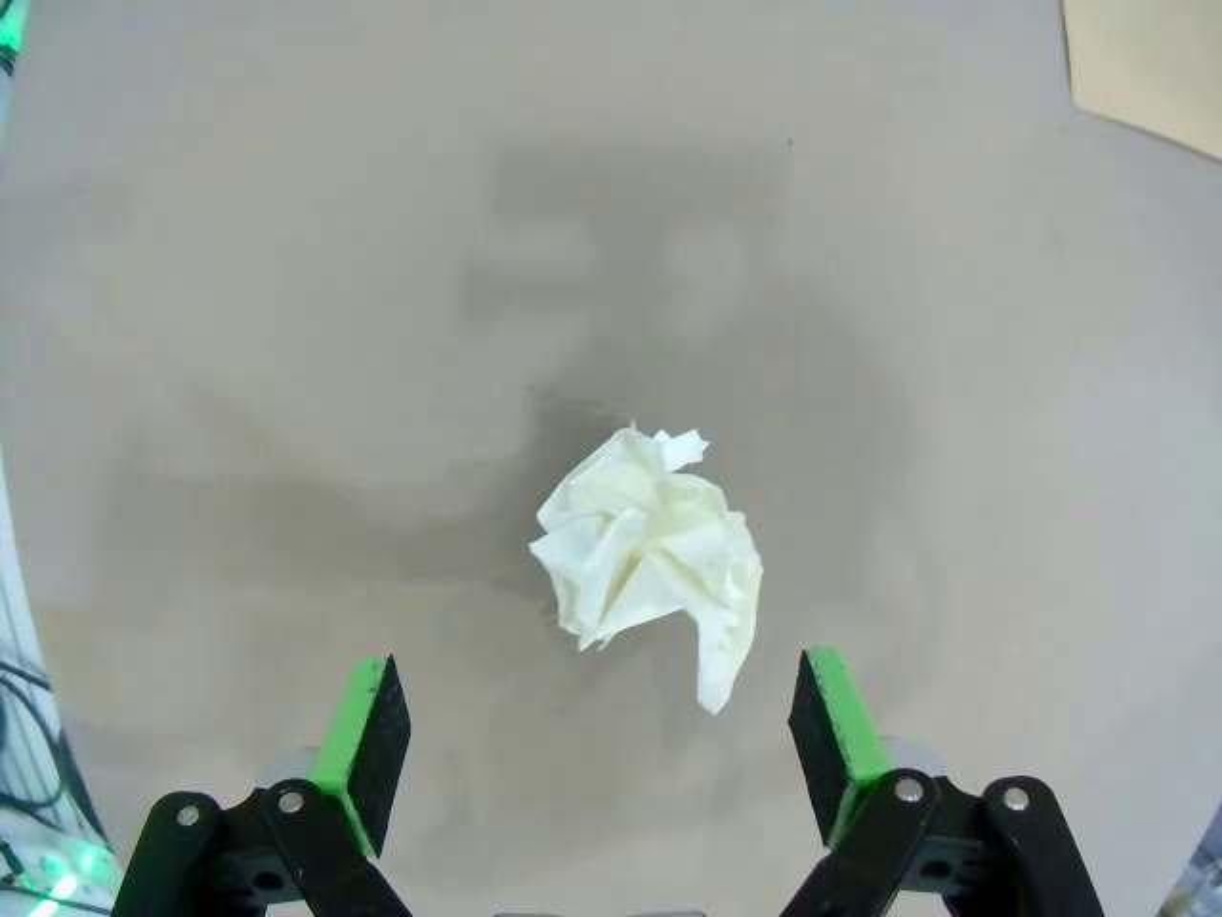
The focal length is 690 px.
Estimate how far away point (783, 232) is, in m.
0.180
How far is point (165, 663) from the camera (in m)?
0.207
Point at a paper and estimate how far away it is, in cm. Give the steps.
Position in the image: (642, 543)
Edge pixels: (548, 497), (756, 596)
Span in the image = sqrt((756 - 548)**2 + (596 - 497)**2) = 230 px
True span ~ 6.2 cm
Distance = focal length * true span / span in the image = 690 * 6.2 / 230 = 18.6 cm
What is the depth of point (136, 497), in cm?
19.2
